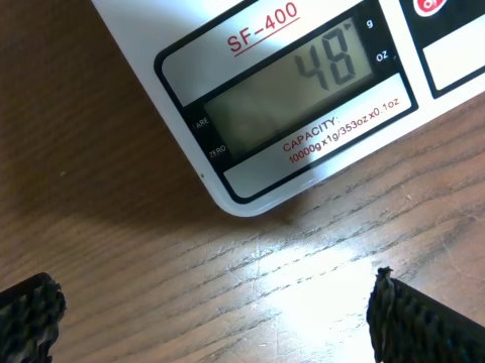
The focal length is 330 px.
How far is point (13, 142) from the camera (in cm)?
12.6
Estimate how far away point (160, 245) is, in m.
0.13
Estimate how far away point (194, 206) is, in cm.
13.1
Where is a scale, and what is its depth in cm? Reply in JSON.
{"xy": [289, 82], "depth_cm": 10.2}
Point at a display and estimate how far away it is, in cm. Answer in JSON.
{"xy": [322, 70], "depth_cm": 10.2}
